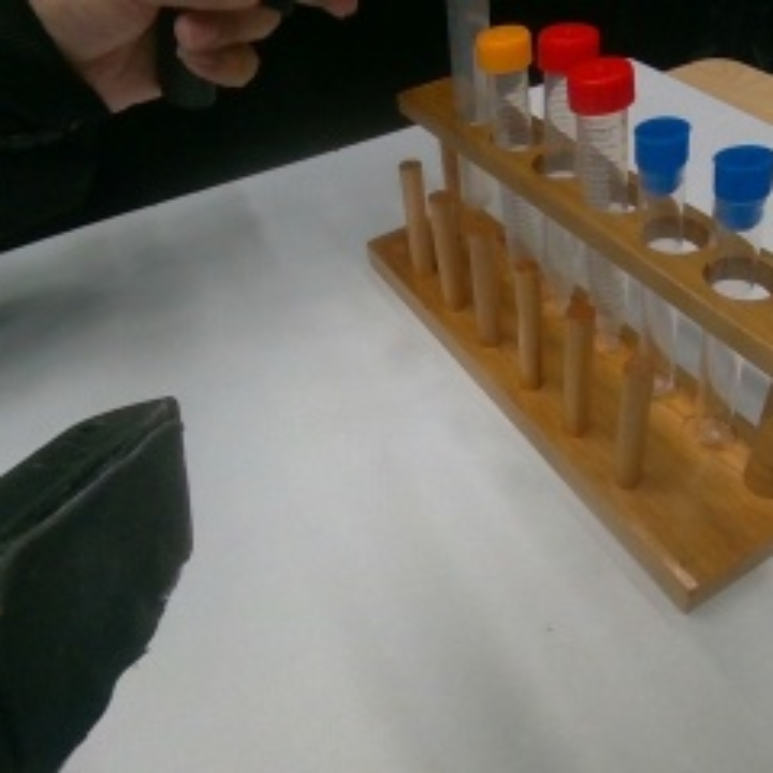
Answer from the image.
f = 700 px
Reading the photo row by row from the top, which of the orange cap @ (500, 40) or the blue-capped test tube @ (745, 165) would you reach first?
a) the orange cap
b) the blue-capped test tube
a
If the gripper is at the image centre, which way, right or left, must it move in the image to get away from the blue-capped test tube @ (745, 165)?
a) left
b) right
a
If the blue cap @ (665, 133) stays put and the orange cap @ (500, 40) is nudged so they touch, which way is the orange cap @ (500, 40) nudged, left or right, as the camera sees it?
a) left
b) right
b
